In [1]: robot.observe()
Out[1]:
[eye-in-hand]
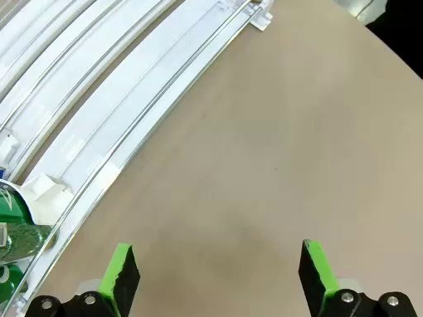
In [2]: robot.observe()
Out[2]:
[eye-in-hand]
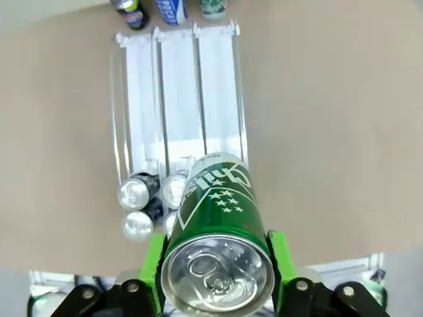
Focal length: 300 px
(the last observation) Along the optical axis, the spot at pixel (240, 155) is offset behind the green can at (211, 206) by 43.7 cm.
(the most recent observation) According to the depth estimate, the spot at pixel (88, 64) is 58.3 cm from the camera.
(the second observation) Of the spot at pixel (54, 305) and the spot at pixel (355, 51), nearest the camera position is the spot at pixel (355, 51).
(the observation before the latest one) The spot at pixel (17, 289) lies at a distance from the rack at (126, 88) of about 19.7 cm.
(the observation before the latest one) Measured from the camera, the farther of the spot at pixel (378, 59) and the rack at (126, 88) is the spot at pixel (378, 59).
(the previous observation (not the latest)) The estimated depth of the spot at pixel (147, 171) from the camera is 25.2 cm.
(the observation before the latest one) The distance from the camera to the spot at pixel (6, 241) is 14.4 cm.
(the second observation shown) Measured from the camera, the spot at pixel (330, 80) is 56.8 cm away.
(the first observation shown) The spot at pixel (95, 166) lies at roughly 24.1 cm from the camera.
